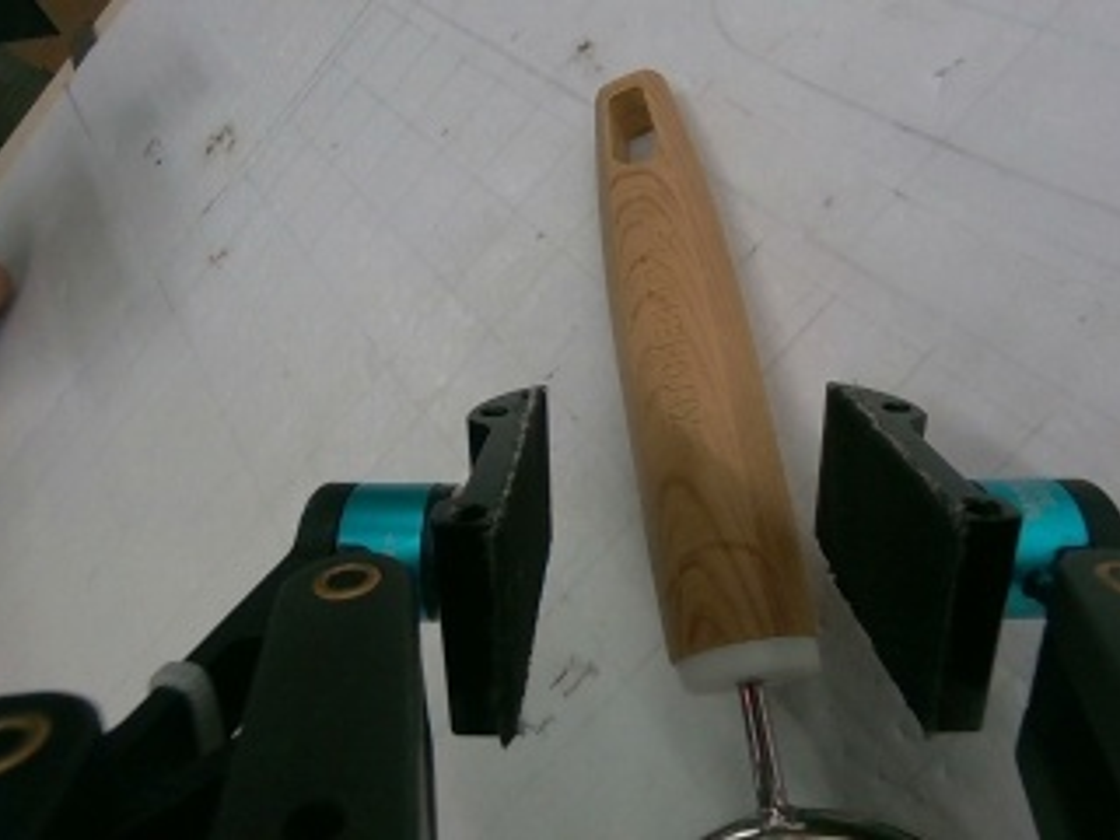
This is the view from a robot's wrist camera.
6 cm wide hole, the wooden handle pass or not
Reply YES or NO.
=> YES.
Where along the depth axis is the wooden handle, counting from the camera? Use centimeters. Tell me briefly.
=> About 11.0 cm.
